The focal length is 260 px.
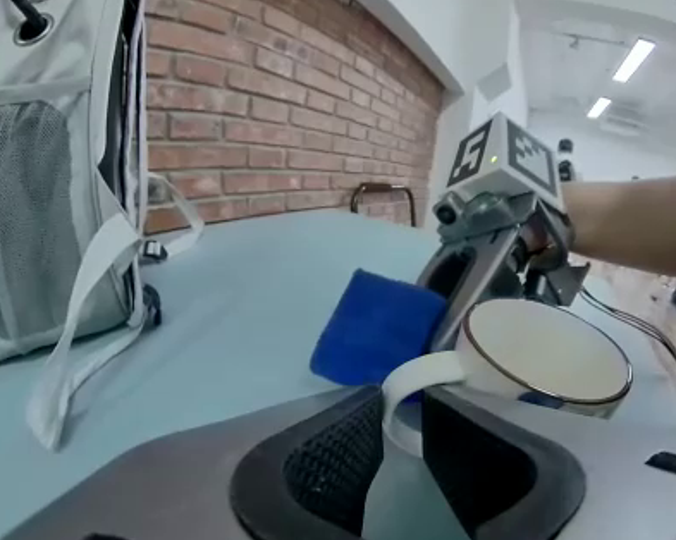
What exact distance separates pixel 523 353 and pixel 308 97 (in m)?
0.797

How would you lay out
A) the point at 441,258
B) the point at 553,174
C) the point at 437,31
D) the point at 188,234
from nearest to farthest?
the point at 553,174
the point at 441,258
the point at 188,234
the point at 437,31

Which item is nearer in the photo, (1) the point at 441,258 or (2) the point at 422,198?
(1) the point at 441,258

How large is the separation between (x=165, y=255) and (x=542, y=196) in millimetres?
463

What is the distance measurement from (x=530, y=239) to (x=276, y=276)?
304 millimetres

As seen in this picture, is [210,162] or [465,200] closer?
[465,200]

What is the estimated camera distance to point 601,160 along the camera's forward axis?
295.8cm

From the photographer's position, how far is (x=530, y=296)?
171mm

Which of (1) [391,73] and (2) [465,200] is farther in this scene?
(1) [391,73]

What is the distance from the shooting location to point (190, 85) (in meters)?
0.443

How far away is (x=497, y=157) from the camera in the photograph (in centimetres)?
13.5

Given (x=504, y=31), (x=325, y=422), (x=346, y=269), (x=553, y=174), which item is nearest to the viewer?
(x=325, y=422)

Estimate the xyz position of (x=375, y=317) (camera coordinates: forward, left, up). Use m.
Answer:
(0.150, -0.022, -0.028)

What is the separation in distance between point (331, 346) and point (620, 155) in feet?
19.528

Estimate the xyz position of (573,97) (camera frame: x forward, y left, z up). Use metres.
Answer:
(2.841, -3.992, 3.127)

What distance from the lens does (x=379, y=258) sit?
446mm

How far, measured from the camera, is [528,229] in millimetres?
144

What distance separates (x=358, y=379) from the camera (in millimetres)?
144

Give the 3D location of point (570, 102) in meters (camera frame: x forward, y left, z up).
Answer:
(3.003, -4.067, 3.131)

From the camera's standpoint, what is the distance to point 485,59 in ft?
3.380

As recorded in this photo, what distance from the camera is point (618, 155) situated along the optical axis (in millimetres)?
2726

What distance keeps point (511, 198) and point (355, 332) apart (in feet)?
0.460

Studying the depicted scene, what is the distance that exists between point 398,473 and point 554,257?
18.1 cm
